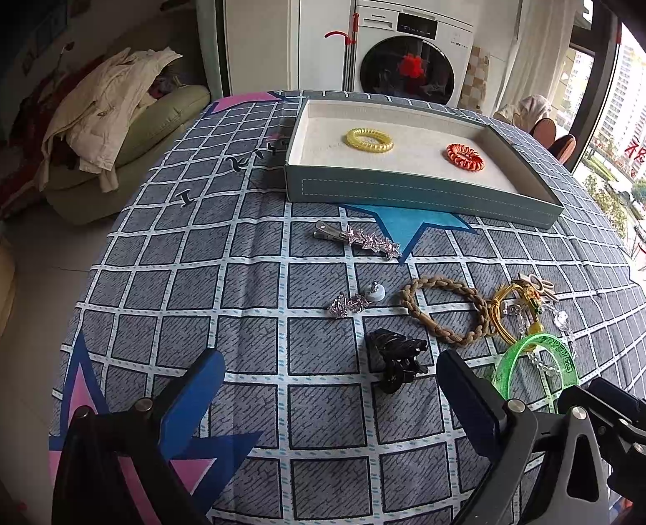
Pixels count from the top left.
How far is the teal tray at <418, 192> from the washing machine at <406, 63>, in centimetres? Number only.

123.9

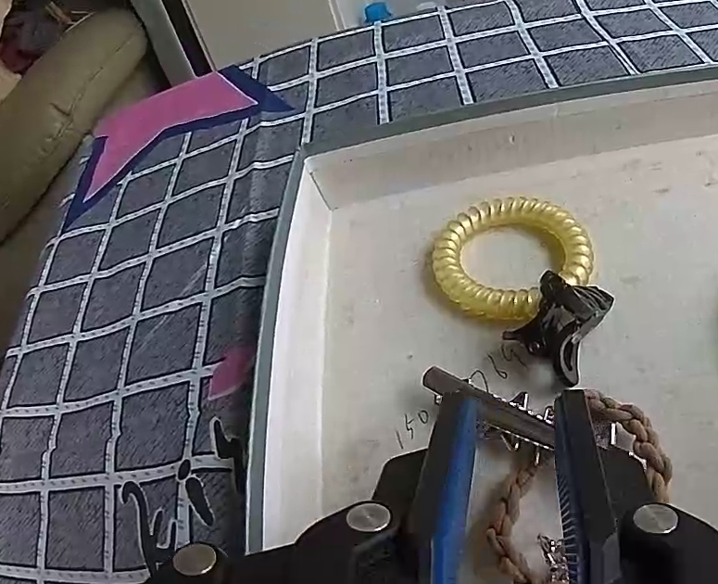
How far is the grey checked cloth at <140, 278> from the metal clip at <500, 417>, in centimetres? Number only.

19.5

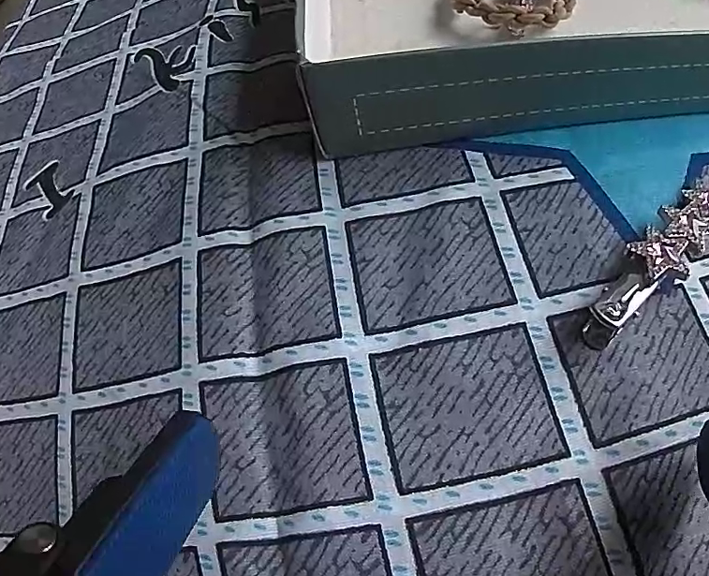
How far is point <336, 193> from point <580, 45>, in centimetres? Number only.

7.8

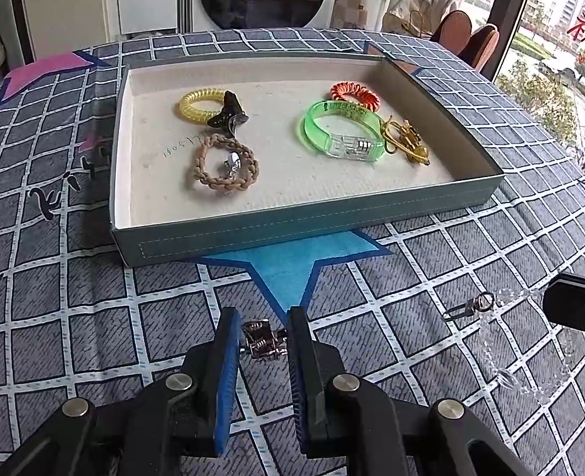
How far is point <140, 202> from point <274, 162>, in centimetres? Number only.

10.2

